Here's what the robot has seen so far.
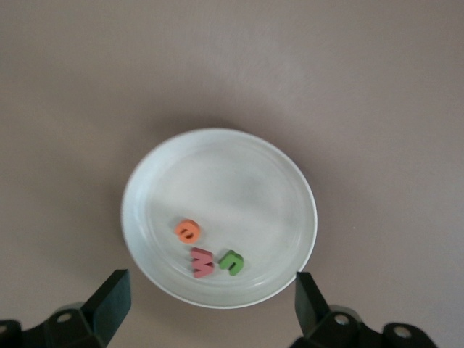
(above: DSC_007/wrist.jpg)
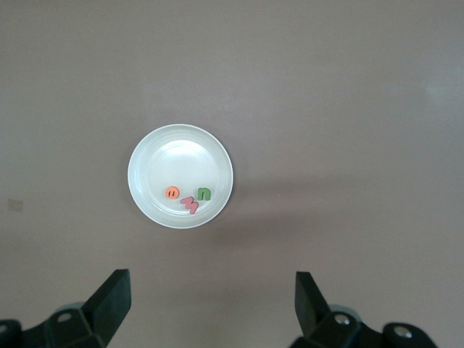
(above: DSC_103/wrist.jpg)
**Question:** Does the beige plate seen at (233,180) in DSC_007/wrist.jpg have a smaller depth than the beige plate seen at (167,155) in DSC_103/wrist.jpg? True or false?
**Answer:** true

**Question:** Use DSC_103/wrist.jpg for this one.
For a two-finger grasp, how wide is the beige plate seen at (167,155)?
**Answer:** 7.9 in

